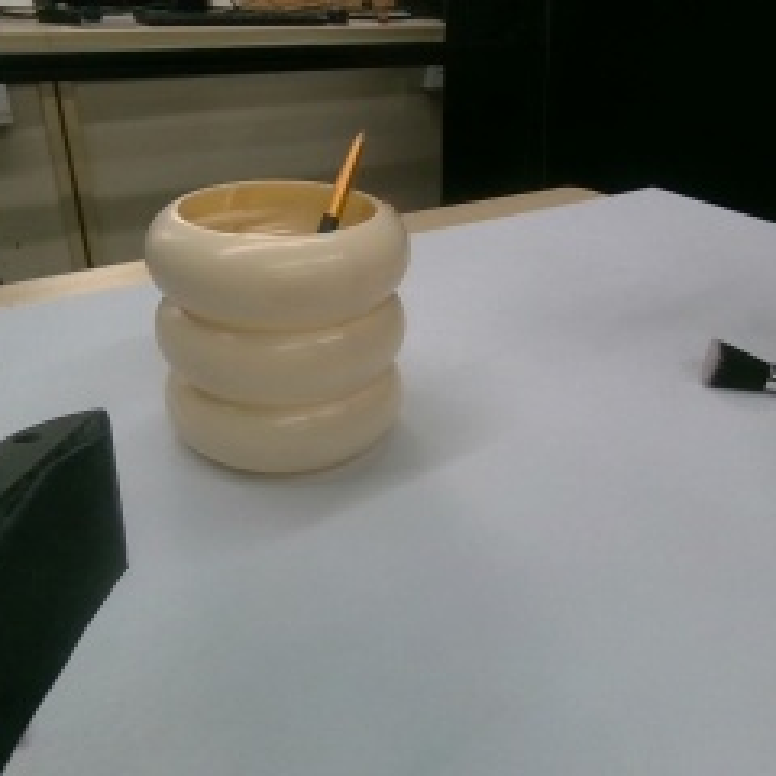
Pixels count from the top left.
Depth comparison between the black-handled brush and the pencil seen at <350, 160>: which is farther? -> the black-handled brush
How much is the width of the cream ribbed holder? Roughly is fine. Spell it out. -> ninety-six millimetres
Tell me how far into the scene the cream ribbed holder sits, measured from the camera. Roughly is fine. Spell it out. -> two hundred forty-nine millimetres
